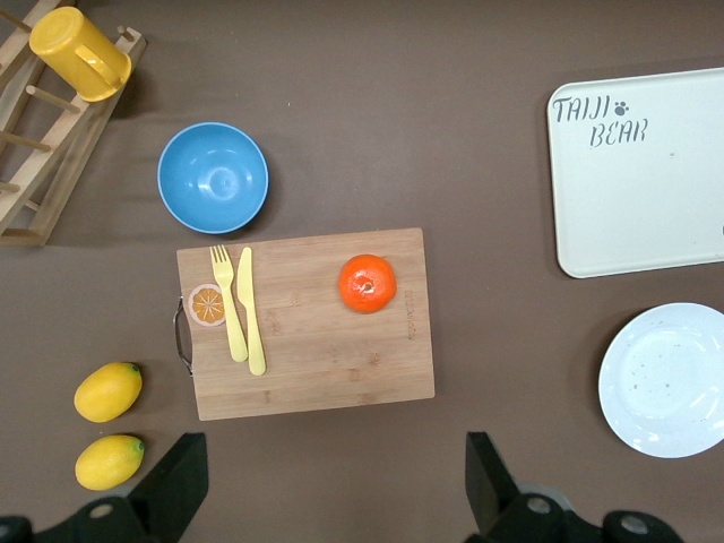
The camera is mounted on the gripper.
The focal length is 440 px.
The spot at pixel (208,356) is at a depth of 59.5cm.
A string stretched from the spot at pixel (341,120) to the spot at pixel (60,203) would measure 38.6cm.
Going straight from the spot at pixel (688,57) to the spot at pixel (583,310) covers 37.6cm.
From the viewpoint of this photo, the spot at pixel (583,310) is 62.4cm away.
